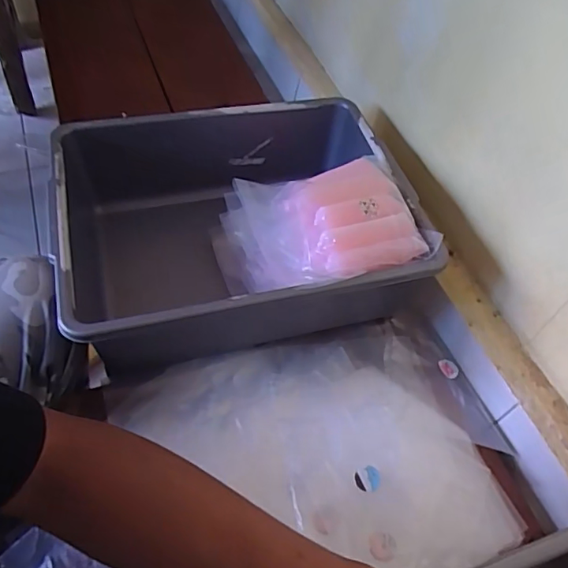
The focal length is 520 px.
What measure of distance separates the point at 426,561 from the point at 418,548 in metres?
0.012

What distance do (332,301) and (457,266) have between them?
15.6cm

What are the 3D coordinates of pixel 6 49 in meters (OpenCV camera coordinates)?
(-0.573, -0.485, 1.077)

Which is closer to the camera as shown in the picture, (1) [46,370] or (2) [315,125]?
(1) [46,370]

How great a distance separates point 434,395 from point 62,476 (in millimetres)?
386

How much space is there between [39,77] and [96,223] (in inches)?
35.76

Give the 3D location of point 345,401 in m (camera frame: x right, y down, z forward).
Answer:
(0.064, 0.123, 0.548)

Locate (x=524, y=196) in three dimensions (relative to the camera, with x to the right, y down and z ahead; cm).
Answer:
(23.9, -8.8, 51.9)

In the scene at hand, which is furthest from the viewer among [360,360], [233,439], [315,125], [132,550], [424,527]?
[315,125]

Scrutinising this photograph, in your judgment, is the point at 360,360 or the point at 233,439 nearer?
the point at 233,439

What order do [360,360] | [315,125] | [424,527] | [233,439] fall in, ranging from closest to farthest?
[424,527] → [233,439] → [360,360] → [315,125]

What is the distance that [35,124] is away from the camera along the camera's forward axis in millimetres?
1218

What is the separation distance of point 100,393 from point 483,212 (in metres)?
0.453

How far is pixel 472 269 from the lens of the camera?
62.3 cm

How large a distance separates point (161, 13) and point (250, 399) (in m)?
0.819

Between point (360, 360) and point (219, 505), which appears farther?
point (360, 360)

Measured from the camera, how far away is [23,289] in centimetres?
47.9

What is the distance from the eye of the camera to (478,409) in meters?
0.579

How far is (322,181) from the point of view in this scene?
556mm

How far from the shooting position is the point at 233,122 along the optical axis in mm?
667

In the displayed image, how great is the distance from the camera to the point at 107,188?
0.676m

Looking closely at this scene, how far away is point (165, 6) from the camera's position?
1028mm

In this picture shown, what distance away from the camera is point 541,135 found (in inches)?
19.25
